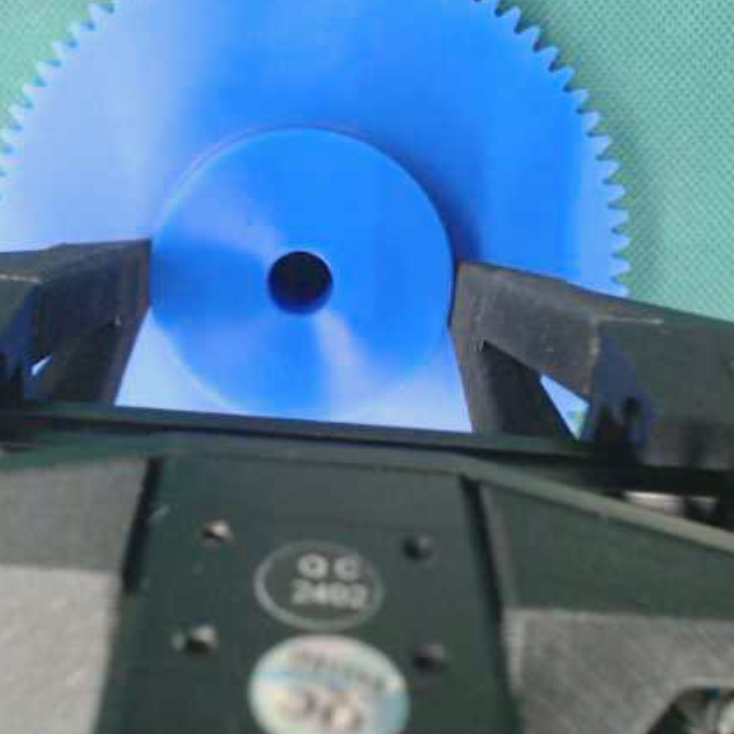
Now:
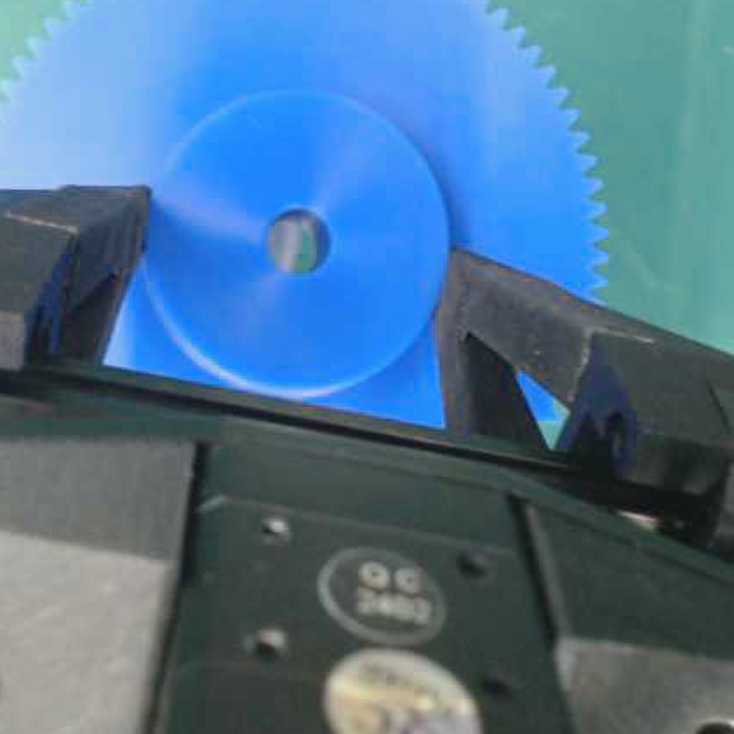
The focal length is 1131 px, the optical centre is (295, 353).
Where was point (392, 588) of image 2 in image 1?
moved
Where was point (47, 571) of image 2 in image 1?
moved
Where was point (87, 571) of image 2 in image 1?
moved
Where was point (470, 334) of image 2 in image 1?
moved
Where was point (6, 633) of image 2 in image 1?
moved
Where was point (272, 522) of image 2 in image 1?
moved
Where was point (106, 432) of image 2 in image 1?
moved
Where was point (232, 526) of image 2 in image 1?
moved
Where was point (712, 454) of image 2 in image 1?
moved
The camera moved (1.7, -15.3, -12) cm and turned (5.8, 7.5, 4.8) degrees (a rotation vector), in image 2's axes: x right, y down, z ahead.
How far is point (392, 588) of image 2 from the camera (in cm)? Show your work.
Match in image 1: it moved, so can't triangulate
Depth ≈ 8.6 cm
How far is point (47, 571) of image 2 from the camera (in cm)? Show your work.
Match in image 1: it moved, so can't triangulate
Depth ≈ 8.8 cm
